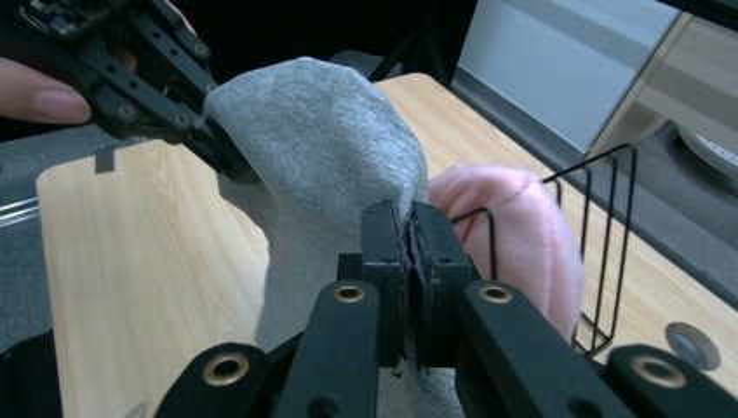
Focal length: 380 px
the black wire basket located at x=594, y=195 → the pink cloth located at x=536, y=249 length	1.385 meters
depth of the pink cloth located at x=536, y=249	0.216 meters
